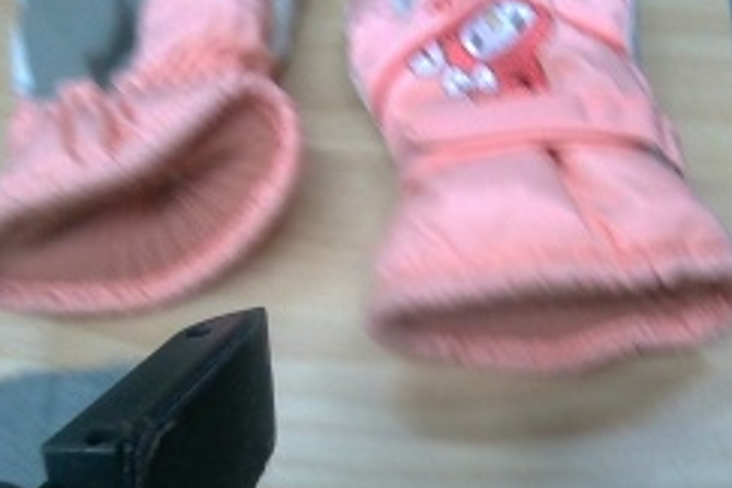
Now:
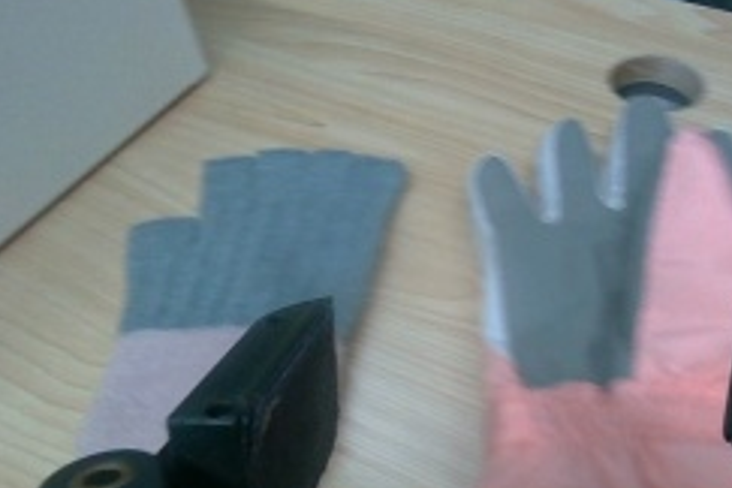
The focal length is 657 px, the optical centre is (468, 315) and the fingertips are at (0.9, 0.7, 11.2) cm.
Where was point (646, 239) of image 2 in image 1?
out of view
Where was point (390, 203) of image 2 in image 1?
out of view
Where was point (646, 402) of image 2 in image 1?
[141, 85]
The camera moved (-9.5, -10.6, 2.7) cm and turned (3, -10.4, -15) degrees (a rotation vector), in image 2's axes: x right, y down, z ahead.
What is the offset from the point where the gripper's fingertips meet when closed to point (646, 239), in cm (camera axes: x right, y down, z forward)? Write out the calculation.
In image 1: out of view, so can't triangulate
Estimated depth ≈ 22.1 cm
Right of the camera = (x - centre x) · depth / focal length = (646 - 468) · 22.1 / 657 = 6.0 cm
Down from the camera = (y - centre y) · depth / focal length = (239 - 315) · 22.1 / 657 = -2.6 cm
From the fingertips = (right, down, depth) - fingertips = (6.0, -2.6, 22.1) - (0.9, 0.7, 11.2) = (5.1, -3.3, 10.9) cm
If I closed now, would that point be between the fingertips? no
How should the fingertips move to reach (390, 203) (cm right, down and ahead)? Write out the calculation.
In image 1: out of view, so can't triangulate
Estimated depth ≈ 28.4 cm
Right of the camera = (x - centre x) · depth / focal length = (390 - 468) · 28.4 / 657 = -3.4 cm
Down from the camera = (y - centre y) · depth / focal length = (203 - 315) · 28.4 / 657 = -4.8 cm
From the fingertips = (right, down, depth) - fingertips = (-3.4, -4.8, 28.4) - (0.9, 0.7, 11.2) = (-4.3, -5.5, 17.2) cm
If I closed now, would that point be between the fingertips? no
